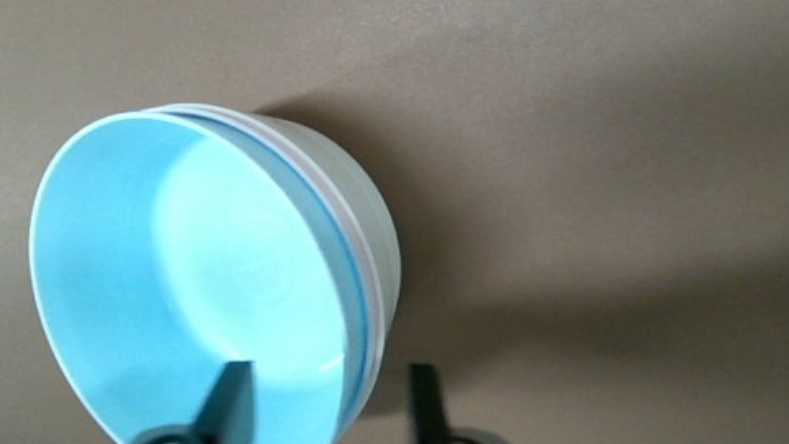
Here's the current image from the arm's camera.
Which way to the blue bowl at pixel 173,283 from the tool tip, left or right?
Left.
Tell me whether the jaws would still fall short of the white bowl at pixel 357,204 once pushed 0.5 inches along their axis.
Yes.
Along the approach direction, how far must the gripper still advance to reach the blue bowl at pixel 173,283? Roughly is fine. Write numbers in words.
Three inches.
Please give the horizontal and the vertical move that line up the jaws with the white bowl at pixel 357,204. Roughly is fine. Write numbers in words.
Right by zero inches and up by two inches.
